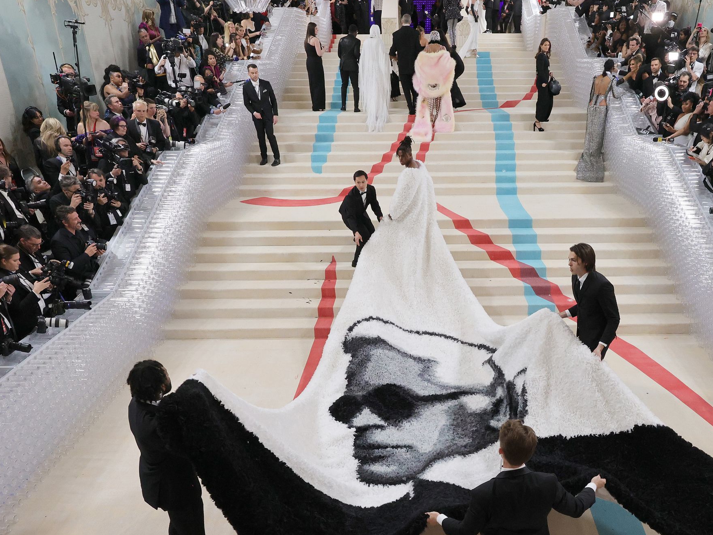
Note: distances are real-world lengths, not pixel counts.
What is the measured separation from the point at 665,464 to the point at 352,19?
38.2 ft

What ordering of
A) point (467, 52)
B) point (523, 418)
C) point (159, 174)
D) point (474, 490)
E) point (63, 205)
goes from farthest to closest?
point (467, 52), point (159, 174), point (63, 205), point (523, 418), point (474, 490)

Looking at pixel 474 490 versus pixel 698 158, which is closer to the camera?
pixel 474 490

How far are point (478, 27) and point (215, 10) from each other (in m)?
4.77

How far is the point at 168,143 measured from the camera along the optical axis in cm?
714

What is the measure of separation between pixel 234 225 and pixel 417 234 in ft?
8.21

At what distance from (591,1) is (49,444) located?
10.5 m

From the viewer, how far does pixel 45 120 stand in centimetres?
617

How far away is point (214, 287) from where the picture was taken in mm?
6027

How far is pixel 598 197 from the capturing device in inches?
280

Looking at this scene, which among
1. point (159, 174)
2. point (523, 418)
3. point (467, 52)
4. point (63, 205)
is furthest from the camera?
point (467, 52)

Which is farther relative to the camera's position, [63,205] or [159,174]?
[159,174]

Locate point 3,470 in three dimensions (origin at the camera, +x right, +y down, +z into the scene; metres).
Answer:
(-1.98, 1.14, 3.29)

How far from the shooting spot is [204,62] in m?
9.05

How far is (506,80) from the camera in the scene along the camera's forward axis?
34.1 ft

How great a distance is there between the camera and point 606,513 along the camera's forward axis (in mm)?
3321

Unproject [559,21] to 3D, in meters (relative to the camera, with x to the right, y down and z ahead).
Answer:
(3.37, -4.09, 10.46)

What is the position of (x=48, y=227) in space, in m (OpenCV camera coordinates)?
(-2.83, -0.37, 5.47)

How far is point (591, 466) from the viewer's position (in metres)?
2.97

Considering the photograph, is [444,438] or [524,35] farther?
[524,35]

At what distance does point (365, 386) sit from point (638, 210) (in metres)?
4.36

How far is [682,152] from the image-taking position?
654 centimetres

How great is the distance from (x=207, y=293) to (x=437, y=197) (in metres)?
2.99
